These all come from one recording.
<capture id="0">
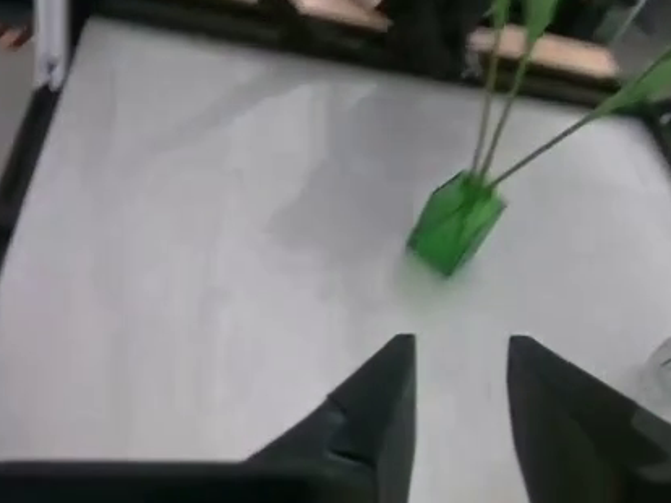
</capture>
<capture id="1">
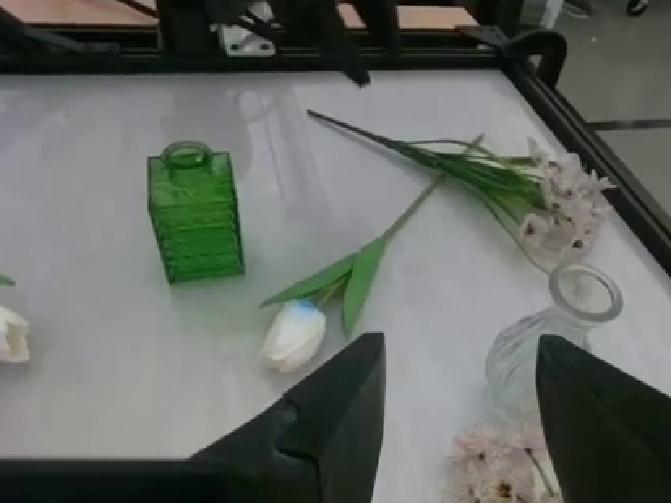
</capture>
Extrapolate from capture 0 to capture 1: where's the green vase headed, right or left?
left

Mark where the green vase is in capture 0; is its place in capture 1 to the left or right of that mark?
left

